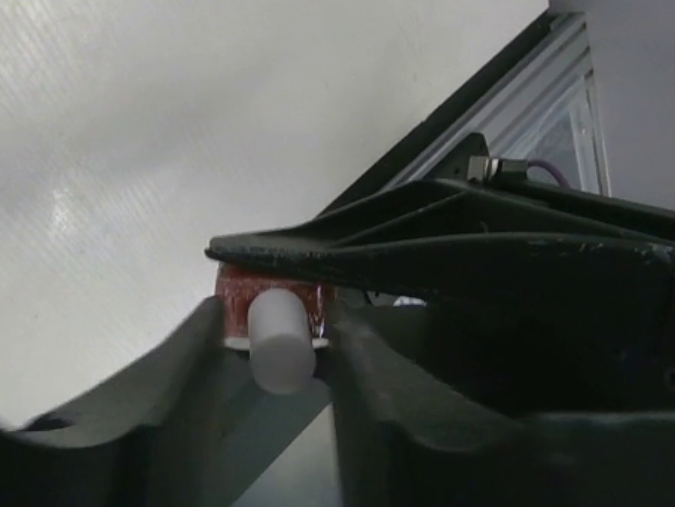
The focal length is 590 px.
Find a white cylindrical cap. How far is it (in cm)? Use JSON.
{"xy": [283, 359], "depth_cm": 13.8}
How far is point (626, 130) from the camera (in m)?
0.71
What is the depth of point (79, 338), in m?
0.39
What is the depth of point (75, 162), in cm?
36.0
